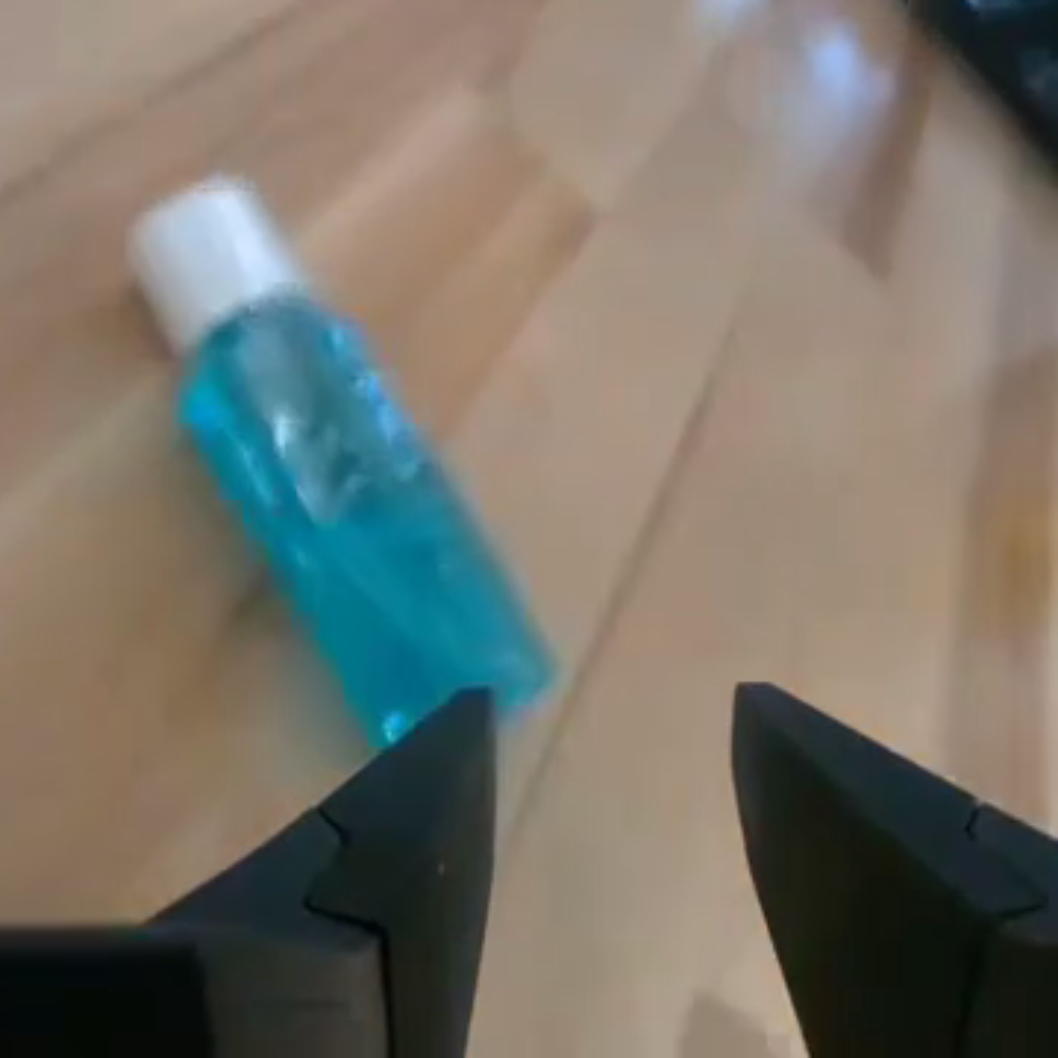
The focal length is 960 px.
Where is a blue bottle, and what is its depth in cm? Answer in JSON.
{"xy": [307, 439], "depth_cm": 13.4}
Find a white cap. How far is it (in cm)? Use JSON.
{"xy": [216, 263], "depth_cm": 13.7}
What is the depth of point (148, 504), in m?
0.139
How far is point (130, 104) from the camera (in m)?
0.165
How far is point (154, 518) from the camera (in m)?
0.139
